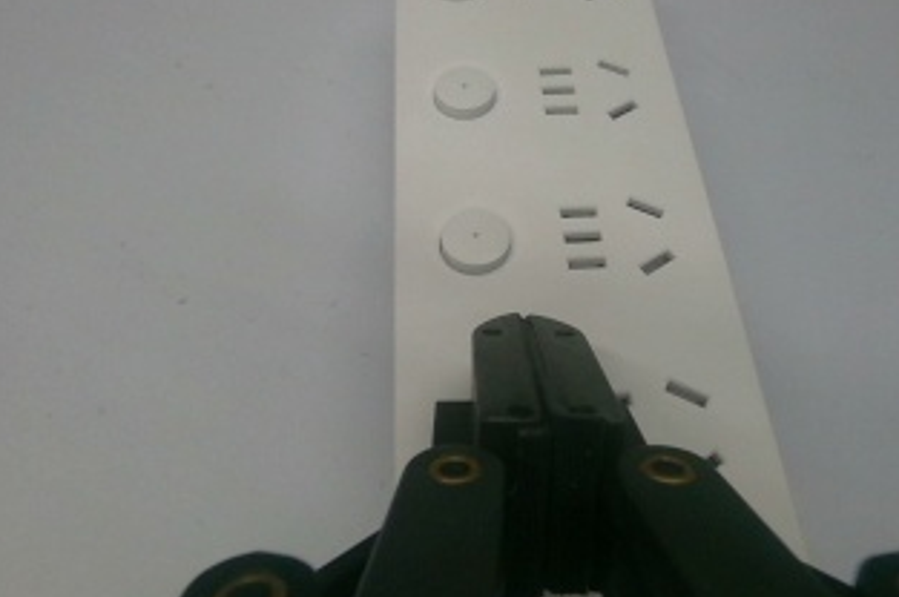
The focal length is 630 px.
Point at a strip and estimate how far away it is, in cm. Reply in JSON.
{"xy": [535, 144], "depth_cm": 15.0}
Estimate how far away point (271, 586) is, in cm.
5.8
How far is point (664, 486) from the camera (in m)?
0.067
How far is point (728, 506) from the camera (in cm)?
6.4
